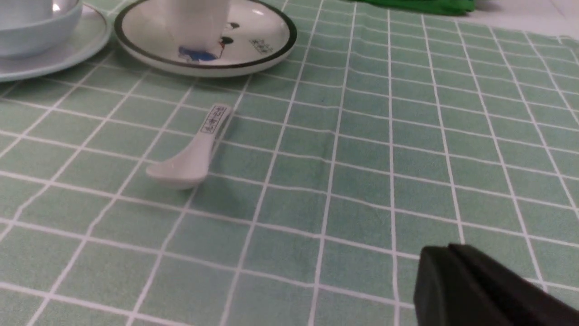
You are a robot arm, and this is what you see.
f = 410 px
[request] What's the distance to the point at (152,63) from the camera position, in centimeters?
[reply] 38.5 centimeters
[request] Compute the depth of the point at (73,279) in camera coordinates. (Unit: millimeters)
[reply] 237 millimeters
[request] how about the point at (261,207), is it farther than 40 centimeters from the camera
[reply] No
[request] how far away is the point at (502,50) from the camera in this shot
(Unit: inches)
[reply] 20.7 inches
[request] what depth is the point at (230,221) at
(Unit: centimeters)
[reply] 28.0 centimeters
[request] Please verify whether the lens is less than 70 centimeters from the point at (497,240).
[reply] Yes
